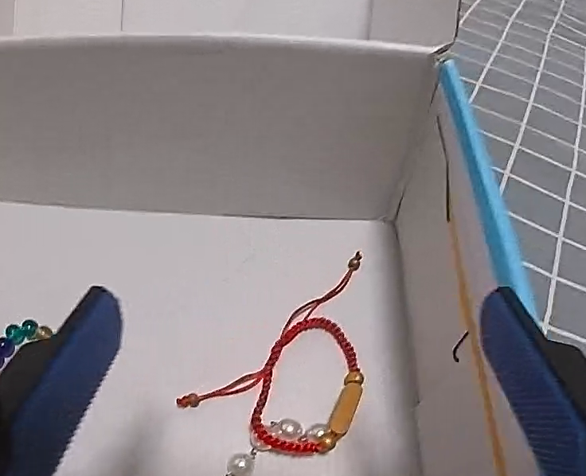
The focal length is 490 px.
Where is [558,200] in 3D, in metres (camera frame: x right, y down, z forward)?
(0.189, -0.022, 0.313)

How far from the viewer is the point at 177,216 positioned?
28.5 cm

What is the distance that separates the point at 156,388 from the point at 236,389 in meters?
0.039

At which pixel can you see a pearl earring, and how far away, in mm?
(240, 464), 207 mm

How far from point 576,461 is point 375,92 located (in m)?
0.181

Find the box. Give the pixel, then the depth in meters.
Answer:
[150,122], 0.228 meters

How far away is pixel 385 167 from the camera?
0.827 feet

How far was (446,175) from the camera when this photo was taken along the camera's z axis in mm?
192

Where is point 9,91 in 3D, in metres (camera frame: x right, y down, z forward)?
(-0.145, -0.069, 0.211)

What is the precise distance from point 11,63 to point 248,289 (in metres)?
0.168

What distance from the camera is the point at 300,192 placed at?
268 millimetres

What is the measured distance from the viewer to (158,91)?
0.701 feet

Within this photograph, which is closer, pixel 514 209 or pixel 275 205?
pixel 275 205

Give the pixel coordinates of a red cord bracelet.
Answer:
[349,396]

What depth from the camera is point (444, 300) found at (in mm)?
193

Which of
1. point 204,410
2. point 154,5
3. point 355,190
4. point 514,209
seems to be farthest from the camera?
point 154,5

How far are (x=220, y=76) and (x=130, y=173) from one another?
8.5 cm

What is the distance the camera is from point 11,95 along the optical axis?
212 mm

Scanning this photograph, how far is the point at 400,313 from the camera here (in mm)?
255

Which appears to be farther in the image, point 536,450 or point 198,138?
point 198,138
